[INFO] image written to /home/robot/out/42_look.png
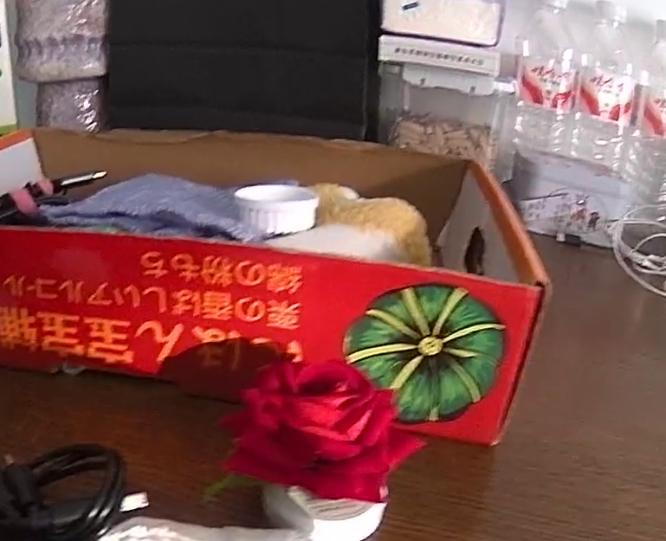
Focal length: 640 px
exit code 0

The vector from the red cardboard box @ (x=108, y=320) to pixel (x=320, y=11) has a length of 405 millimeters.
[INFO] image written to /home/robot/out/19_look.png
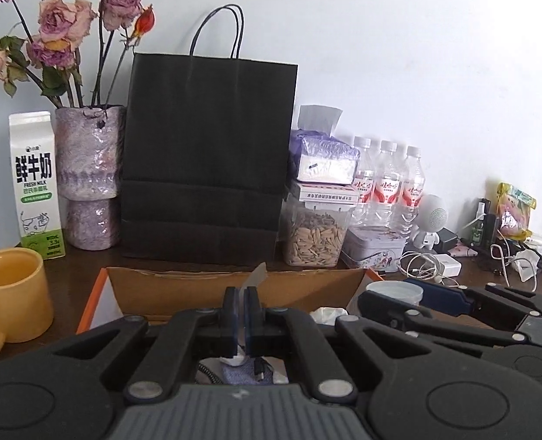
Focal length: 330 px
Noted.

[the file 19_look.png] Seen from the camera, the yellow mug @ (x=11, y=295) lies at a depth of 241 millimeters.
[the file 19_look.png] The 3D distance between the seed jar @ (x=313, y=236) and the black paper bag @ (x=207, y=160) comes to 212 millimeters.
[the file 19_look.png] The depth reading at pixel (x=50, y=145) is 387 millimeters.
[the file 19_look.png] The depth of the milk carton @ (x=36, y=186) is 387 millimeters.
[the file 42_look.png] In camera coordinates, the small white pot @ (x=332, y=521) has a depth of 184 millimeters.
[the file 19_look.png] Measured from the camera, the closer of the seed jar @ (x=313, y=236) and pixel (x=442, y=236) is the seed jar @ (x=313, y=236).
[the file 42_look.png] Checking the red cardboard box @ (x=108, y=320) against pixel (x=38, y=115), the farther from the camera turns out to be pixel (x=38, y=115).
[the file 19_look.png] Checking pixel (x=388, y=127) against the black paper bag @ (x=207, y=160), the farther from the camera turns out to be pixel (x=388, y=127).
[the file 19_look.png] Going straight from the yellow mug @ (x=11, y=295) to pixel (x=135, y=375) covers 293 millimeters.
